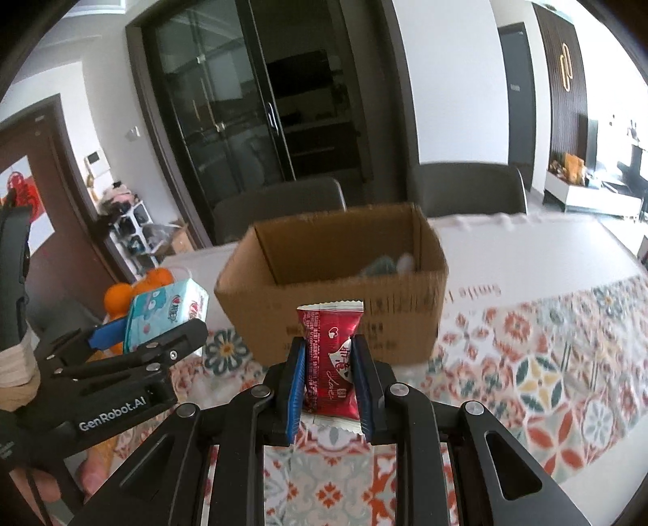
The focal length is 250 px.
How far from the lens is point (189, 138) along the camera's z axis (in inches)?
49.81

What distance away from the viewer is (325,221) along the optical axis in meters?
0.34

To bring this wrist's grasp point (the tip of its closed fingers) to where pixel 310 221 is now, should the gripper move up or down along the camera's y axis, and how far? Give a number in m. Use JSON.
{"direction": "up", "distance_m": 0.116}

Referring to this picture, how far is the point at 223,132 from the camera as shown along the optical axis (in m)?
1.25

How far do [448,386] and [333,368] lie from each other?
0.23m

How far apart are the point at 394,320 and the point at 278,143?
138.5 cm

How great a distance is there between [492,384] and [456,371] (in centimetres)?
5.5

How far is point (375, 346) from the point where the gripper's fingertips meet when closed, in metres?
0.16

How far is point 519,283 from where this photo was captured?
1.154ft

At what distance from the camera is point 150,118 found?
3.407ft

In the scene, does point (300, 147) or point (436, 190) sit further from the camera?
point (300, 147)

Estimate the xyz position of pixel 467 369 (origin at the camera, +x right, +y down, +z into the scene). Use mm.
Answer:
(181, 117, 272)

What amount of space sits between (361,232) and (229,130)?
1390 millimetres

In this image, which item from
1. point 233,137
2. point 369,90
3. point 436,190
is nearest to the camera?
point 436,190

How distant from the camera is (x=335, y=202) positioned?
1.921 ft

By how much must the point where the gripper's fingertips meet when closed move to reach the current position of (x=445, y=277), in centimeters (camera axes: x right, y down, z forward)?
(10.3, -3.7, 7.4)

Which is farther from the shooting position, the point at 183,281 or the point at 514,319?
the point at 514,319

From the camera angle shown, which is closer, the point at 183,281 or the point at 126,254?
the point at 183,281

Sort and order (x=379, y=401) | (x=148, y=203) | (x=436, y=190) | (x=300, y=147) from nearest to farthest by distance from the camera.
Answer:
(x=379, y=401) → (x=436, y=190) → (x=148, y=203) → (x=300, y=147)

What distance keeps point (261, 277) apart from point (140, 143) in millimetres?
1682

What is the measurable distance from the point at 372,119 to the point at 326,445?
5.150 ft

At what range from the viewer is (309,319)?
114 millimetres

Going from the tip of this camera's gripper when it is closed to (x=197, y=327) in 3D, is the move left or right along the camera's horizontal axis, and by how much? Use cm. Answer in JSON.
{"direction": "left", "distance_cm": 8.3}

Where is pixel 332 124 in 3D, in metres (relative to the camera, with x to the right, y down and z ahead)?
(0.059, -1.909, 2.658)

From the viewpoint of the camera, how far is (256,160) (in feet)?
4.50

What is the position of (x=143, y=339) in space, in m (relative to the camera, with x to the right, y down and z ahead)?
(-0.126, 0.042, 0.134)

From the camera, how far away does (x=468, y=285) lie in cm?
38.0
